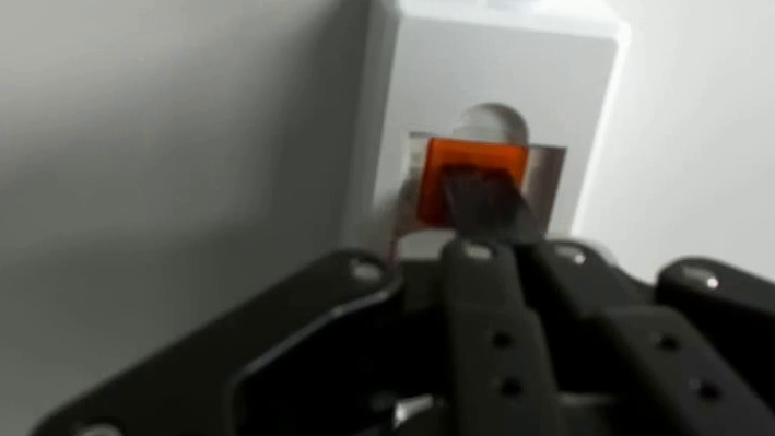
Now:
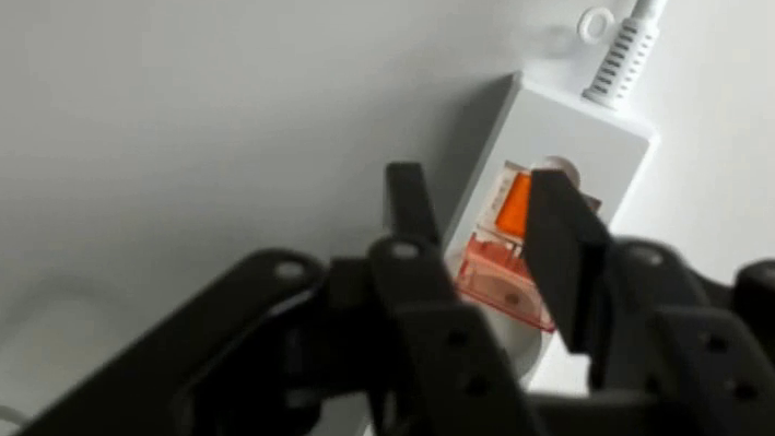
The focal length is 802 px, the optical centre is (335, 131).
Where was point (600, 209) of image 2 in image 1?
[566, 159]
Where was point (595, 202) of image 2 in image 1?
[558, 153]
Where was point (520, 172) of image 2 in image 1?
[433, 138]
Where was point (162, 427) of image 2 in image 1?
on the gripper
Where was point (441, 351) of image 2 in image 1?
on the gripper
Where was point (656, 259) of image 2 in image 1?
on the gripper
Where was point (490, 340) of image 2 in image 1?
on the gripper
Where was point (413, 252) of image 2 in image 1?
on the gripper
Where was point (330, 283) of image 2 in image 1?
on the gripper
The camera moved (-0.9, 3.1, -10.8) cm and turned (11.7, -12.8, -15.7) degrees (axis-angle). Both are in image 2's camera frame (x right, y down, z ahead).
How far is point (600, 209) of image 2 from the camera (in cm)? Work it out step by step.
Match in image 1: (566, 159)
Lens distortion: small
With the camera's turn undone = (566, 159) rotated by (-11.7, 12.8, 15.7) degrees = (746, 434)
Disparity in y = 434 − 209 = 225 px
Pixels from centre = 434 − 131 = 303 px
Depth = (focal length × move down − pixels from centre × move ahead) ÷ disparity = (802 × 3.1 − 303 × (-10.8)) ÷ 225 = (2486.2 − (-3272.4)) ÷ 225 = 5758.6 ÷ 225 = 25.6 cm
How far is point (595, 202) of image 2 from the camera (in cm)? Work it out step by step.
Match in image 1: (558, 153)
Lens distortion: small
With the camera's turn undone = (558, 153) rotated by (-11.7, 12.8, 15.7) degrees = (737, 424)
Disparity in y = 424 − 202 = 222 px
Pixels from centre = 424 − 131 = 293 px
Depth = (focal length × move down − pixels from centre × move ahead) ÷ disparity = (802 × 3.1 − 293 × (-10.8)) ÷ 222 = (2486.2 − (-3164.4)) ÷ 222 = 5650.6 ÷ 222 = 25.5 cm
